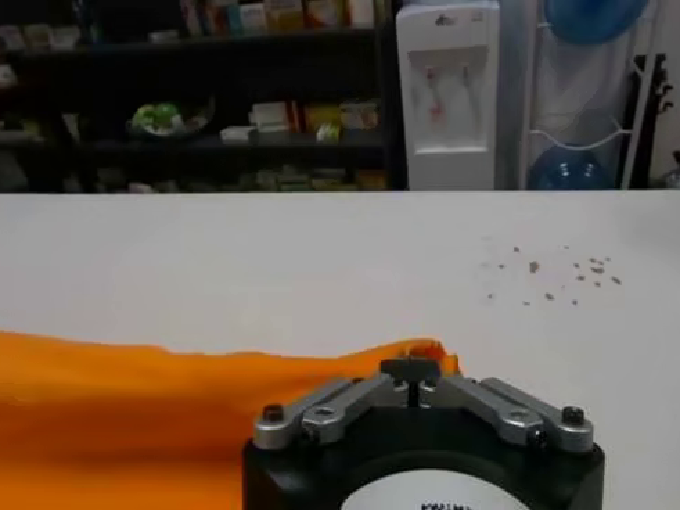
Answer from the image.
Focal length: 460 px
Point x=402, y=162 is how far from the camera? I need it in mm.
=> 1826 mm.
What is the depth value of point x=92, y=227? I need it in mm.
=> 626 mm.
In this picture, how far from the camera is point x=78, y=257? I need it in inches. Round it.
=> 22 in.
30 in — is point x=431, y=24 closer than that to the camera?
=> No.
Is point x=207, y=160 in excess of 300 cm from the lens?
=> No.
